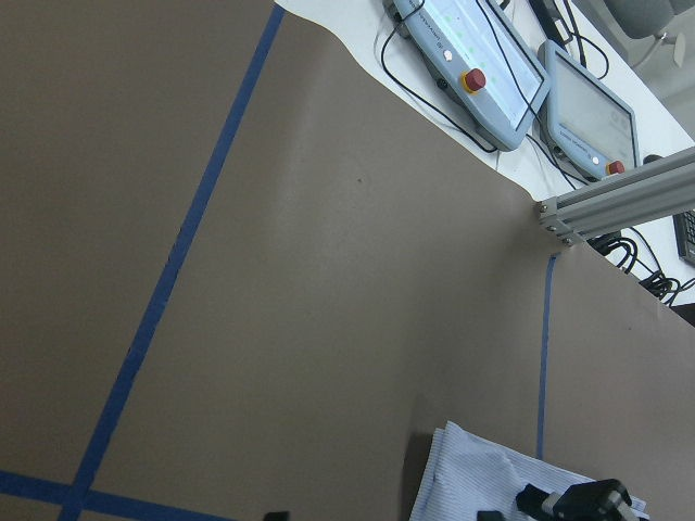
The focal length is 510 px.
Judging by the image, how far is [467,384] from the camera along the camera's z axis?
1.534 feet

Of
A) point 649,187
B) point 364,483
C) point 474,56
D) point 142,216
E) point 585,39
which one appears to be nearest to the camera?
point 142,216

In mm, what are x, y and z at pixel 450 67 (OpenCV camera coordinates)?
(141, -271, 700)

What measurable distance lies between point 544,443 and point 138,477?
39.6 cm

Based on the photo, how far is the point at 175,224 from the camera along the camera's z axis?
33.9cm

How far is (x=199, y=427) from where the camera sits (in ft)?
1.040

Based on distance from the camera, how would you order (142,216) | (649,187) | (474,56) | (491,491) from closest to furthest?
(142,216) → (491,491) → (649,187) → (474,56)

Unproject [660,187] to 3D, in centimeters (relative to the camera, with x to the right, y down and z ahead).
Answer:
(30.9, -7.5, 49.8)

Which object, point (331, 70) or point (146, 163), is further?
point (331, 70)

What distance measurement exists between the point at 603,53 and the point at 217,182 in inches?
40.25

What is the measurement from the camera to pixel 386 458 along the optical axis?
395 mm

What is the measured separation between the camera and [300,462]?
351 millimetres

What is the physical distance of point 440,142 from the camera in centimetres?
52.9

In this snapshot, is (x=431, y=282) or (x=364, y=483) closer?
(x=364, y=483)

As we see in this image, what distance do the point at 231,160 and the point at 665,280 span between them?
2.661 ft

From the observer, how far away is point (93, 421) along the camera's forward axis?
0.284 m

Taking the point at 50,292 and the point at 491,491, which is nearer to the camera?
the point at 50,292

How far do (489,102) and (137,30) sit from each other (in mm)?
526

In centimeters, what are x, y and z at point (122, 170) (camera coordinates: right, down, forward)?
(-14.6, -6.0, 32.7)

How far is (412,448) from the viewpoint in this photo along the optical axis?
412mm

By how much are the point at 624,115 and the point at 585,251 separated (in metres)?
0.537

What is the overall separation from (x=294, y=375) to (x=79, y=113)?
0.224 metres

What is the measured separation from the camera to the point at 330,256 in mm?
410
